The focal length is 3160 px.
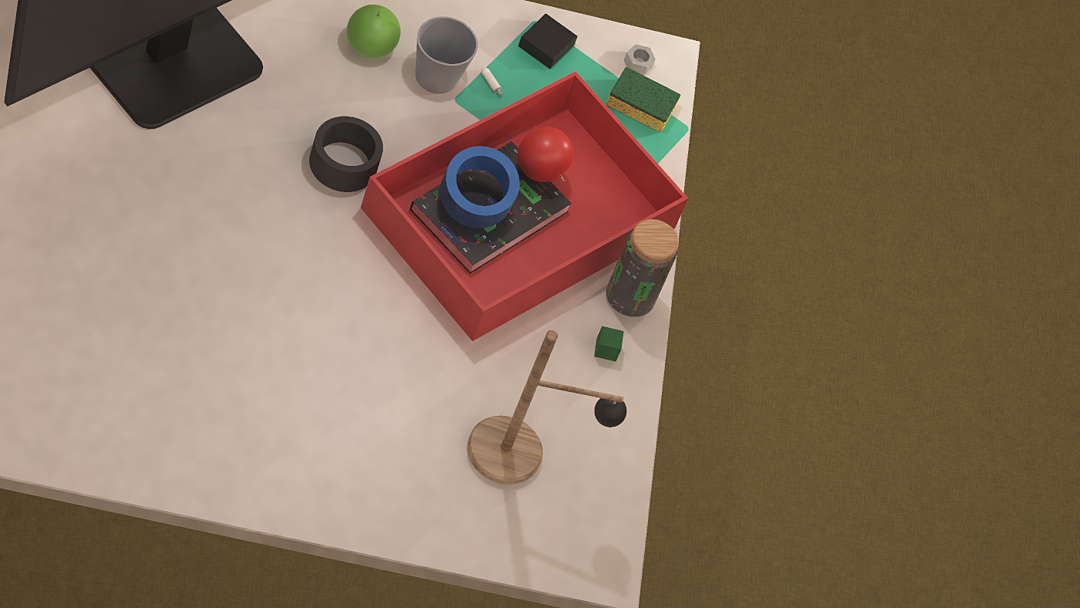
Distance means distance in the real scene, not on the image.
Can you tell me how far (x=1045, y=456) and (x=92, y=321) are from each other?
1899 mm

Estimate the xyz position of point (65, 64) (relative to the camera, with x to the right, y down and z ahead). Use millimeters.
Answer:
(-647, -327, 4312)

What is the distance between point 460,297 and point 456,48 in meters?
0.447

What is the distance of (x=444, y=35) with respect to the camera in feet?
15.067

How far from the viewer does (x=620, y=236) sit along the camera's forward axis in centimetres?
443.3

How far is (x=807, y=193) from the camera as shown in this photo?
18.476 ft

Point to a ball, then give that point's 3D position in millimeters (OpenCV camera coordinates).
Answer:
[609, 412], at (91, 142, 4127)

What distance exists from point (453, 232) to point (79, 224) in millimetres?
521

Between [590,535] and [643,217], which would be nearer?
[590,535]

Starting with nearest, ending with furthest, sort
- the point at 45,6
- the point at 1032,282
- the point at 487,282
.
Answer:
the point at 45,6 → the point at 487,282 → the point at 1032,282

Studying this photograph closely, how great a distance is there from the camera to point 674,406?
17.426 feet

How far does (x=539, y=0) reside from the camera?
5743 millimetres

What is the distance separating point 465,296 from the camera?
4327 millimetres

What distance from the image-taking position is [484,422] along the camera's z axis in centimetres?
428.0

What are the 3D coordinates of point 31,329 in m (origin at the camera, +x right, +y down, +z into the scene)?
(-0.680, 0.033, 4.220)

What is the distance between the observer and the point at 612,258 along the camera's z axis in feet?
14.706

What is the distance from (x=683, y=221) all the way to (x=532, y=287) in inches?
47.68
